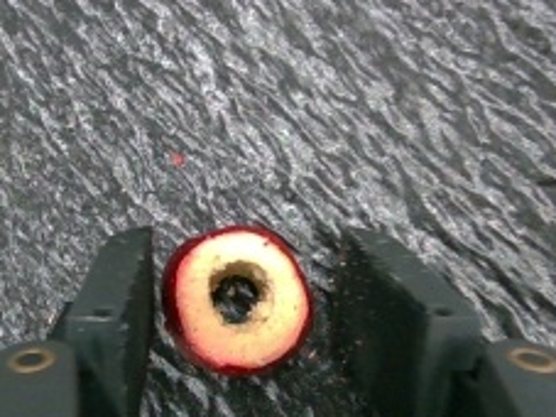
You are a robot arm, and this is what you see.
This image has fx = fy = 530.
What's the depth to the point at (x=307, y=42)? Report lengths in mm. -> I'd say 122 mm.
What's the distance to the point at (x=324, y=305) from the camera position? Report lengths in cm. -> Close to 11.0 cm.
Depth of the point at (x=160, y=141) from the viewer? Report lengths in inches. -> 4.8 in, roughly.
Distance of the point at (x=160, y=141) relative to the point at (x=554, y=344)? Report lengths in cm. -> Roughly 9.1 cm in a straight line.
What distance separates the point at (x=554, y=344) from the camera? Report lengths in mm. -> Depth: 109 mm.
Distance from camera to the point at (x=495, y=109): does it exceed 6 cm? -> Yes.
